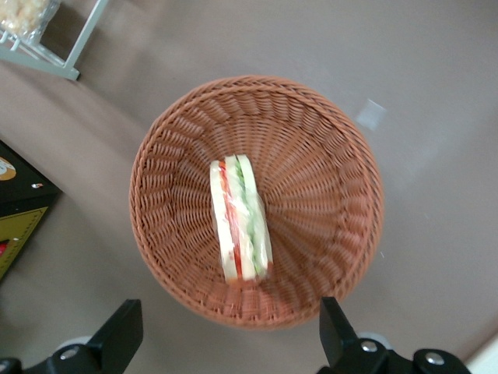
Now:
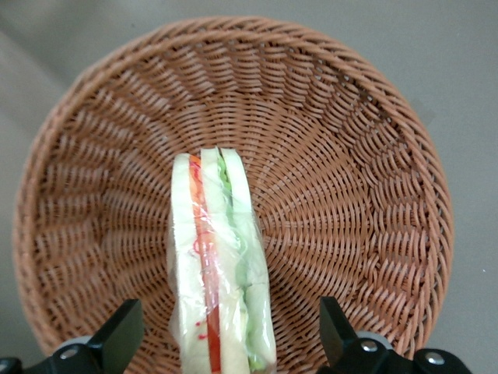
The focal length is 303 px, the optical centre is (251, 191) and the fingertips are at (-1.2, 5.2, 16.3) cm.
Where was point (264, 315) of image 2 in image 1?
[262, 247]
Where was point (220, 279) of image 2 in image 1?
[239, 231]
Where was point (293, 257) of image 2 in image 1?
[290, 217]
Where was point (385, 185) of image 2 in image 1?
[345, 166]
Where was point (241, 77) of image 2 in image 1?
[245, 107]
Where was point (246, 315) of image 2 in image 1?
[252, 247]
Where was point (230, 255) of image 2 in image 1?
[244, 219]
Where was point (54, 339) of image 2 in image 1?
[160, 271]
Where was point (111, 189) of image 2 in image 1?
[175, 185]
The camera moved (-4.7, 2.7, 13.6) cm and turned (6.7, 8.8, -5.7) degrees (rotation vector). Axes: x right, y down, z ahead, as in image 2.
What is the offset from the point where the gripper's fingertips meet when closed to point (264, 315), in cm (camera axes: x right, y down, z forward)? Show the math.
Match in image 1: (262, 247)
Lens distortion: small
Corrected for the turn = (262, 247) rotated by (-6.7, -8.8, 5.7) degrees = (207, 284)
Shift in x = 207 - 264 = -57 px
Pixels from centre = 207 - 251 = -44 px
Depth = (focal length * move right - pixels from centre * move ahead) / shift = (303 * (-4.7) - (-44) * 13.6) / (-57) = (-1424.1 - (-598.4)) / (-57) = -825.7 / (-57) = 14.5 cm
Right of the camera = (x - centre x) * depth / focal length = (264 - 251) * 14.5 / 303 = 0.6 cm
Down from the camera = (y - centre y) * depth / focal length = (315 - 191) * 14.5 / 303 = 5.9 cm
From the fingertips = (right, down, depth) - fingertips = (0.6, 5.9, 14.5) - (-1.2, 5.2, 16.3) = (1.8, 0.7, -1.8) cm
Between the fingers? yes
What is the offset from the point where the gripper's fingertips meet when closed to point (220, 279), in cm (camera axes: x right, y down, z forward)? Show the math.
Match in image 1: (239, 231)
Lens distortion: small
Corrected for the turn = (239, 231) rotated by (-6.7, -8.8, 5.7) degrees = (185, 265)
Shift in x = 185 - 220 = -35 px
Pixels from centre = 185 - 251 = -66 px
Depth = (focal length * move right - pixels from centre * move ahead) / shift = (303 * (-4.7) - (-66) * 13.6) / (-35) = (-1424.1 - (-897.6)) / (-35) = -526.5 / (-35) = 15.0 cm
Right of the camera = (x - centre x) * depth / focal length = (220 - 251) * 15.0 / 303 = -1.5 cm
Down from the camera = (y - centre y) * depth / focal length = (279 - 191) * 15.0 / 303 = 4.4 cm
From the fingertips = (right, down, depth) - fingertips = (-1.5, 4.4, 15.0) - (-1.2, 5.2, 16.3) = (-0.3, -0.8, -1.3) cm
Between the fingers? maybe
